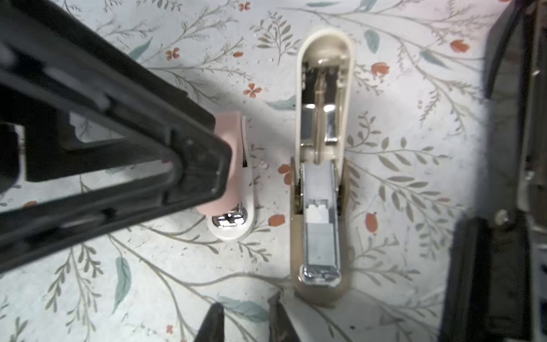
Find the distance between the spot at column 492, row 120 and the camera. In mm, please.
149mm

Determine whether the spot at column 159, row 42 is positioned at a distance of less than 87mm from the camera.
no

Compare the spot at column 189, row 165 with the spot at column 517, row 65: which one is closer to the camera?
the spot at column 189, row 165

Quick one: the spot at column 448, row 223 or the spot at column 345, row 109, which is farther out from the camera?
the spot at column 448, row 223

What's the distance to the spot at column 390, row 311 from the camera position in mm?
119mm

